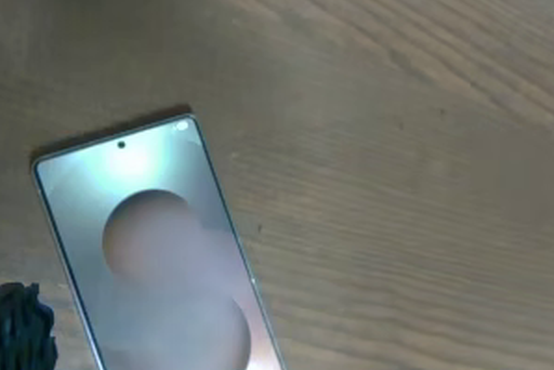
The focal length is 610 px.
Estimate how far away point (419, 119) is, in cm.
39.9
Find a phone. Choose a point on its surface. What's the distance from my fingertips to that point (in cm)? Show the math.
Where the fingertips would meet: pixel (350, 323), depth ≈ 9.5 cm
Phone: pixel (158, 274), depth ≈ 27.8 cm
Forward = object depth - fingertip depth = 27.8 - 9.5 = 18.3 cm
Right of the fingertips ≈ -9.0 cm
Down from the fingertips ≈ 4.3 cm
Distance = sqrt(forward^2 + right^2 + down^2) = sqrt(18.3^2 + (-9.0)^2 + 4.3^2) = 20.8 cm
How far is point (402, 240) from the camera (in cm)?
37.0
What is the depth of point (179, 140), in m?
0.29
